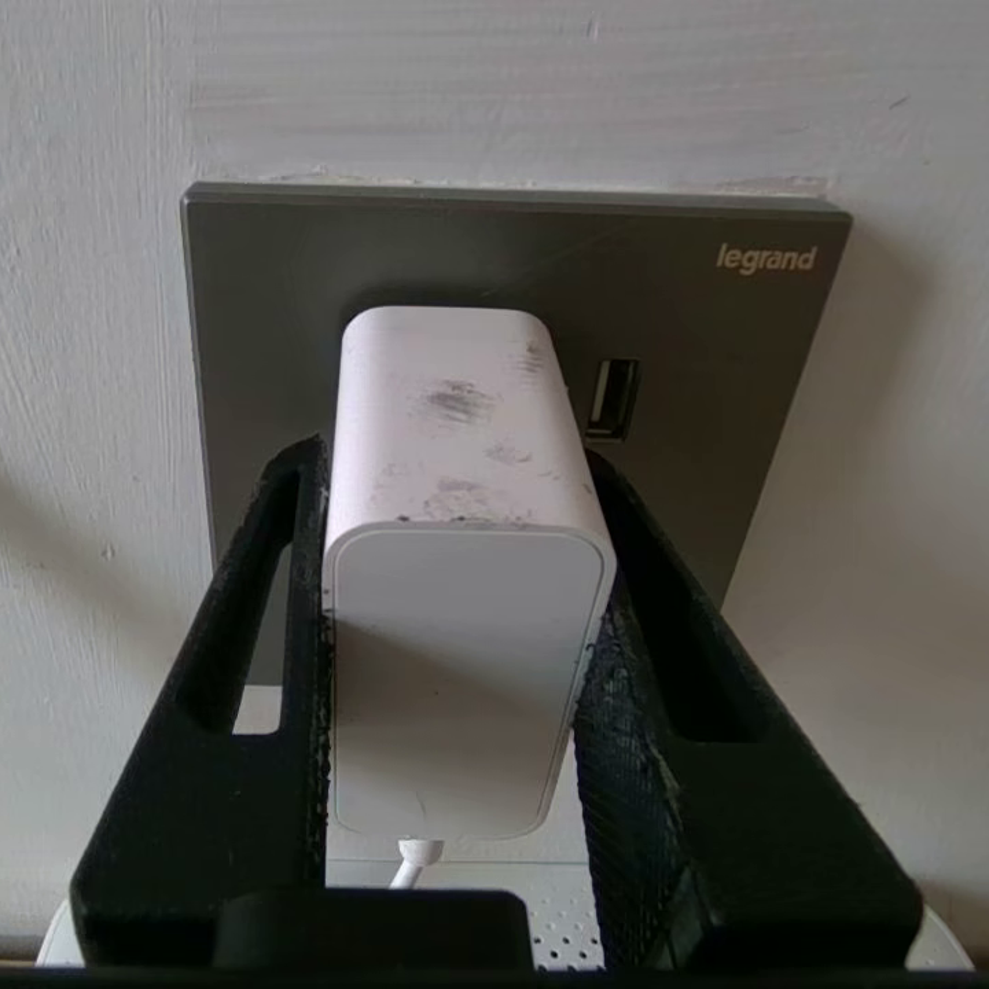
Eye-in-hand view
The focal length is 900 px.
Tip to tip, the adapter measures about 7.2 cm.
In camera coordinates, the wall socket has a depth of 12.6 cm.
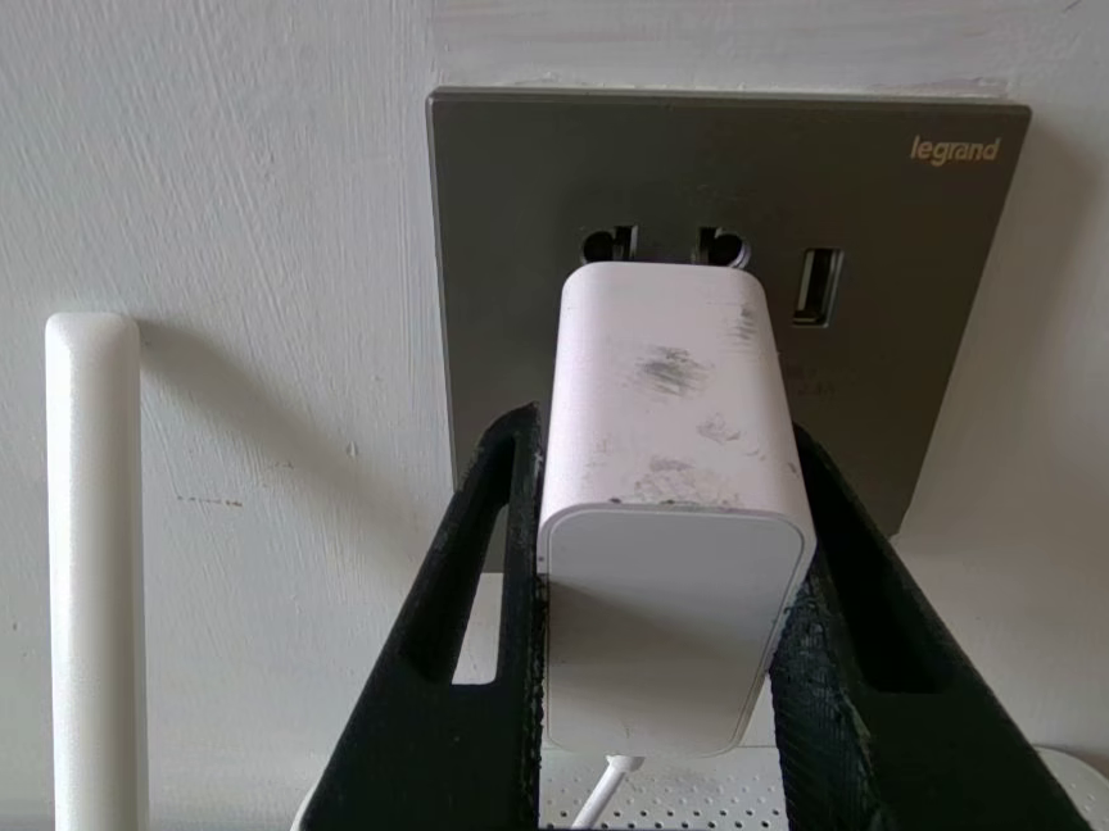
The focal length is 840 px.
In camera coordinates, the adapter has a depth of 9.0 cm.
